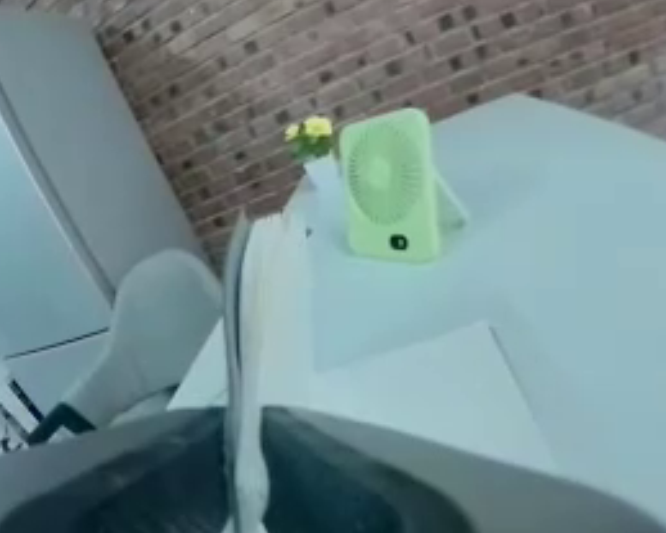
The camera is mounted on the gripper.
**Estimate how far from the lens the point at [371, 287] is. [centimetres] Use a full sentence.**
By my estimate, the point at [371, 287] is 43.6 cm from the camera.

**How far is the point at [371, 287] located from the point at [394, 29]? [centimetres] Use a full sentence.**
The point at [371, 287] and the point at [394, 29] sit about 91.9 cm from each other.

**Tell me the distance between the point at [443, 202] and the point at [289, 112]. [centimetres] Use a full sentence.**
From the point at [443, 202] to the point at [289, 112] it is 84.3 cm.

